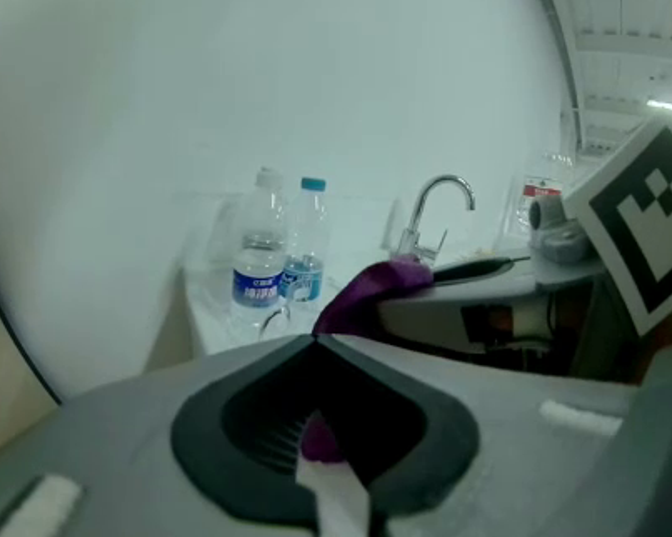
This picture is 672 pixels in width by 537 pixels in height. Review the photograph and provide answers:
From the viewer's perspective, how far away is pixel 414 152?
0.606 metres

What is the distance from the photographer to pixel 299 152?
41.2 cm

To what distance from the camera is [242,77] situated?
0.966 ft

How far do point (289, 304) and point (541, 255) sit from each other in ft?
0.894

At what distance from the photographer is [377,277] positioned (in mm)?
149

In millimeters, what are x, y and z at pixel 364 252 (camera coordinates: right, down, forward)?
(71, -38, 631)

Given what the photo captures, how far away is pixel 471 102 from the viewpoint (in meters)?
0.705

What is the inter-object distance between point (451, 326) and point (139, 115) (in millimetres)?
413

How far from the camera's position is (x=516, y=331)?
0.374ft

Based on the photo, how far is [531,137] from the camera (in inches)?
51.57

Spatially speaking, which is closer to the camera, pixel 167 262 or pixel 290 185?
pixel 167 262

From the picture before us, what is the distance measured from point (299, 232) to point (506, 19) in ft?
4.826

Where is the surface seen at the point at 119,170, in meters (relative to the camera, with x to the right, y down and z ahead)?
(-0.299, -0.120, 0.255)

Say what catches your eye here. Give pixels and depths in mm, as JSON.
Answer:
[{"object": "cloth", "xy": [364, 289], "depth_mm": 151}]

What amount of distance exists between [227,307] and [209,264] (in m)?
0.098

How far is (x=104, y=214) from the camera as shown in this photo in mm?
265

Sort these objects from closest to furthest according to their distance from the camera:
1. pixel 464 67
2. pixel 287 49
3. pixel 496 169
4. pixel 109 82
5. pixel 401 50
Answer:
pixel 109 82 → pixel 287 49 → pixel 401 50 → pixel 464 67 → pixel 496 169

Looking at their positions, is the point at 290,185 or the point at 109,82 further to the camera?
the point at 290,185
